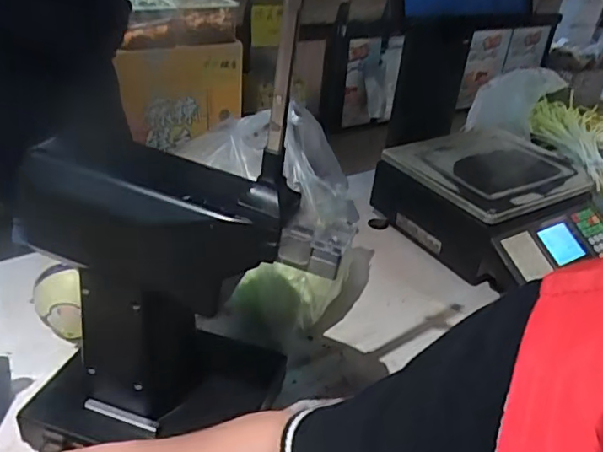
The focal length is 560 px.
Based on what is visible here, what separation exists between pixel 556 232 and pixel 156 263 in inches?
28.75

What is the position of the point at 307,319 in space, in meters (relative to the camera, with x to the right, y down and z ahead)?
(0.009, 0.139, 0.827)

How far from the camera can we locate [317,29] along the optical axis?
2.155 metres

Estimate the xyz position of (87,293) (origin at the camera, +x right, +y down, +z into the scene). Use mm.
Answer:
(-226, 71, 587)

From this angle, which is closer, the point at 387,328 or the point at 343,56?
the point at 387,328

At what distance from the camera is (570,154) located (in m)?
1.181

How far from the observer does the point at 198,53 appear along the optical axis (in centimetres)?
219.2

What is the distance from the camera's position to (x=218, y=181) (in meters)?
0.531

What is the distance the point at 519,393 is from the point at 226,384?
54.0 cm

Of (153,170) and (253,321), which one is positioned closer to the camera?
(153,170)

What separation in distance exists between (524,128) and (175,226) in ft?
3.191

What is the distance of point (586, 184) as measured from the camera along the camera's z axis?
3.393 feet

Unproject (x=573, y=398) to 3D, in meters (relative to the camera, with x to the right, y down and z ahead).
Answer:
(0.104, 0.066, 0.211)

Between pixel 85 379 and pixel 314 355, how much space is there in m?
0.325

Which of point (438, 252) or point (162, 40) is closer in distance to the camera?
point (438, 252)

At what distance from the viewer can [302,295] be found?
0.818 m

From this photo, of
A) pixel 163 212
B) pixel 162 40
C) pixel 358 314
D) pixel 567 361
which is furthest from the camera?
pixel 162 40

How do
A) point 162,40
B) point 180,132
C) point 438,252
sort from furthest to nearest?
point 180,132 → point 162,40 → point 438,252

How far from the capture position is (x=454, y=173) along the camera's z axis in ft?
3.347

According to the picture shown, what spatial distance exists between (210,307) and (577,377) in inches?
15.57

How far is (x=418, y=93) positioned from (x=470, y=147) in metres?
0.152

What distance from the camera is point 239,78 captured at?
2.538 meters

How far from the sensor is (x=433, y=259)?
1.035 metres
